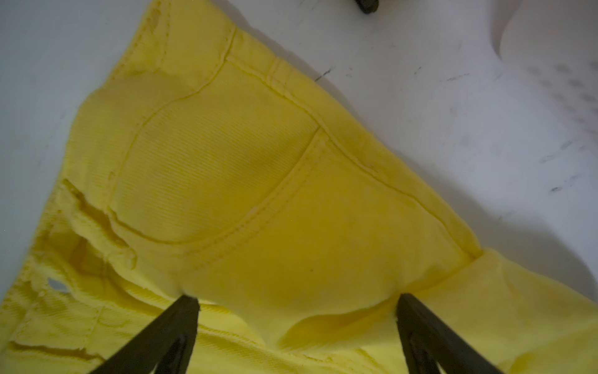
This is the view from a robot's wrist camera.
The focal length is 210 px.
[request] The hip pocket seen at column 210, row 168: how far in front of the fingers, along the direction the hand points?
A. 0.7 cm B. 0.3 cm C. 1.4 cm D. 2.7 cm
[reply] D
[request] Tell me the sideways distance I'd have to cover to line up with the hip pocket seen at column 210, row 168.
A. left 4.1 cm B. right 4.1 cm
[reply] A
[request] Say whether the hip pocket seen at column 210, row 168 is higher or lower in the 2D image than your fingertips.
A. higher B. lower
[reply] A
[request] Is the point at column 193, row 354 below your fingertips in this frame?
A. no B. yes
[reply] B
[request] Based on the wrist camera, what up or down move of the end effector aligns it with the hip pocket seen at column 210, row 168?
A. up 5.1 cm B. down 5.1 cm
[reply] A
